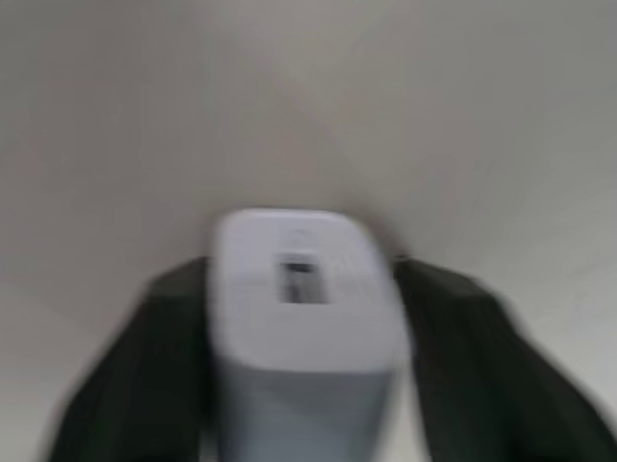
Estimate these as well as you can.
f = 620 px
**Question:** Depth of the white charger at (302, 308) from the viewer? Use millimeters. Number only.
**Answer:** 84

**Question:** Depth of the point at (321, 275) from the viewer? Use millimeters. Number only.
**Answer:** 90

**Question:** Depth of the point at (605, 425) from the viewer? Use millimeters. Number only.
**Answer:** 75

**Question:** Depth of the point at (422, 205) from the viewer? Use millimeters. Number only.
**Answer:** 101

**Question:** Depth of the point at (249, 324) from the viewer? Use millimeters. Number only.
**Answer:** 80

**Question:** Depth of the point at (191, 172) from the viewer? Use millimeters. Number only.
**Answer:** 94

